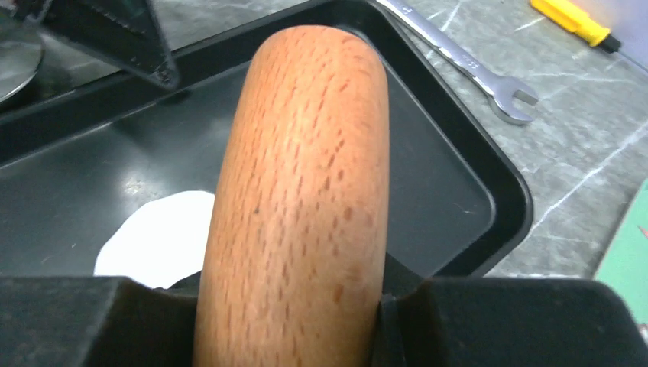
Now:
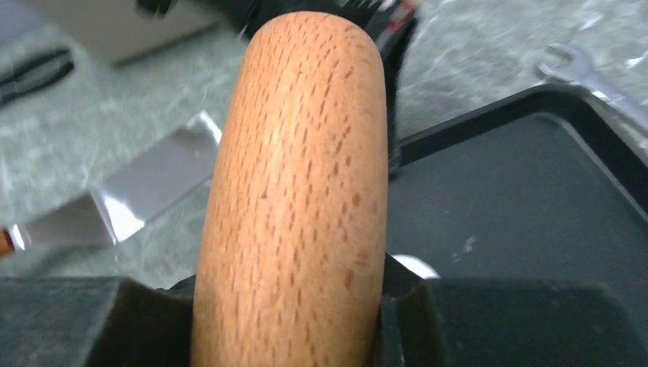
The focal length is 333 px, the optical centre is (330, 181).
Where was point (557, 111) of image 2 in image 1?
[354, 23]
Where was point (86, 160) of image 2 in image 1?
out of view
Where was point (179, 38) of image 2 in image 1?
out of view
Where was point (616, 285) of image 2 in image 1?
[408, 184]
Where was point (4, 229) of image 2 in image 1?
out of view
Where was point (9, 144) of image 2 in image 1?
out of view
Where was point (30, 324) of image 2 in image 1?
on the gripper
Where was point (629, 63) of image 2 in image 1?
out of view
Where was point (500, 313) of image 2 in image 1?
on the gripper
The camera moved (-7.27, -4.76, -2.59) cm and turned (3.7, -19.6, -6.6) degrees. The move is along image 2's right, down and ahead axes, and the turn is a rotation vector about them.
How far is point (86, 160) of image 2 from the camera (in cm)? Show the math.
Same point in image 1: out of view, so can't triangulate
Estimated depth: about 33.9 cm
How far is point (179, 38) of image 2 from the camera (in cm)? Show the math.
Same point in image 1: out of view, so can't triangulate
Estimated depth: about 38.6 cm
